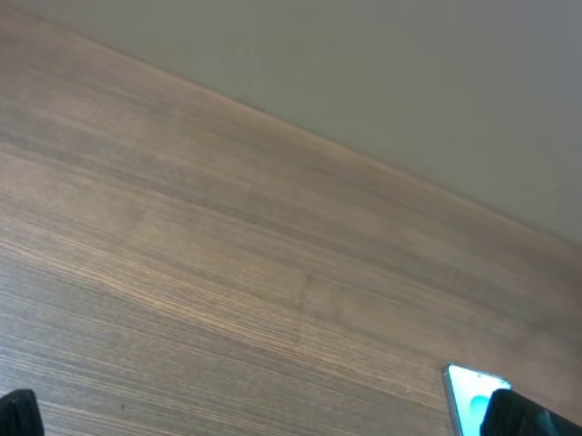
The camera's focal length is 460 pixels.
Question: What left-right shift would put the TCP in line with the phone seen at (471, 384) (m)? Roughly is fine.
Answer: 0.18 metres to the right

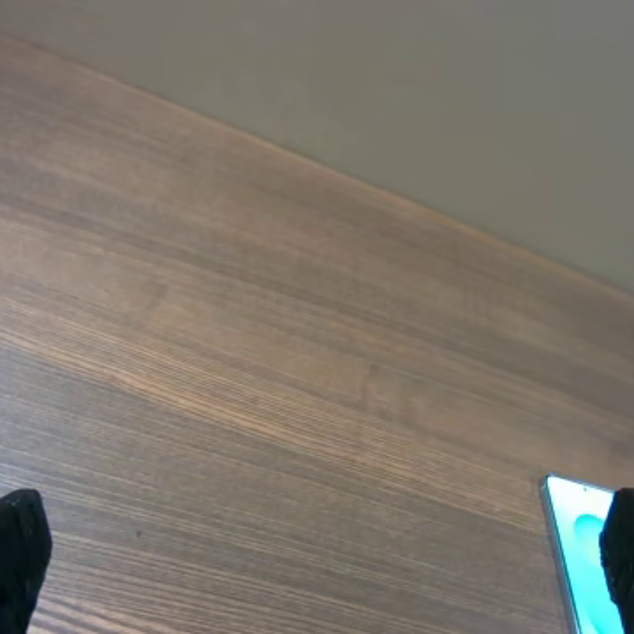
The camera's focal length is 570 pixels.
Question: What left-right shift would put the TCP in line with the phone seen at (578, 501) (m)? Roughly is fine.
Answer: 0.18 metres to the right

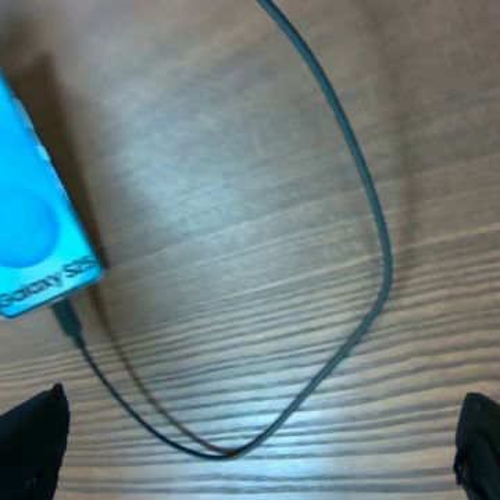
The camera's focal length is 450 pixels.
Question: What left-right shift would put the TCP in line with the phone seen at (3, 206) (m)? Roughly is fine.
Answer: 0.16 metres to the left

